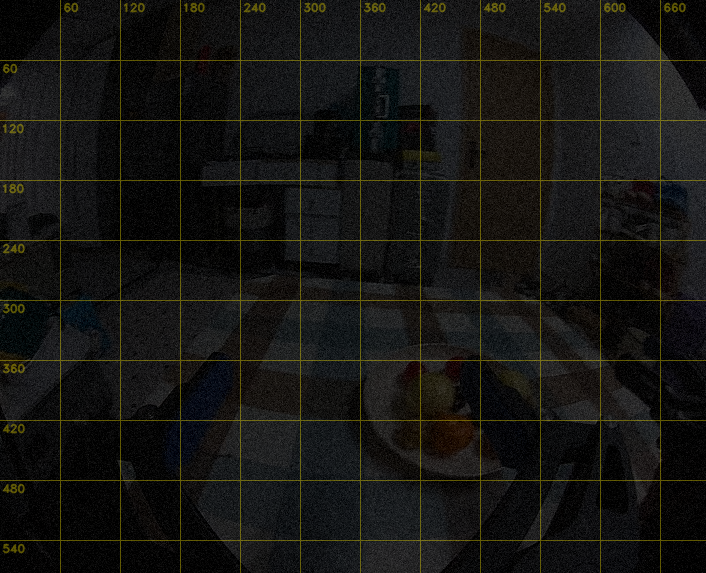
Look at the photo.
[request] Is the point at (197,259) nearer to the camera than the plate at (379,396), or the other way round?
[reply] I'd say the plate at (379,396).
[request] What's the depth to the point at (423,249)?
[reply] About 1.8 m.
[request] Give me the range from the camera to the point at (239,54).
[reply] About 1.9 m from the camera.
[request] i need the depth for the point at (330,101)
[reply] Close to 2.0 m.
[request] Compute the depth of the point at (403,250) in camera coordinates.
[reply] 1.8 m, roughly.
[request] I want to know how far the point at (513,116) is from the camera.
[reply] Around 1.9 m.
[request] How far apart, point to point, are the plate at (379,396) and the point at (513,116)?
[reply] Roughly 2.8 m.
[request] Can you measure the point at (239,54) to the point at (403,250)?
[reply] Close to 2.5 m.
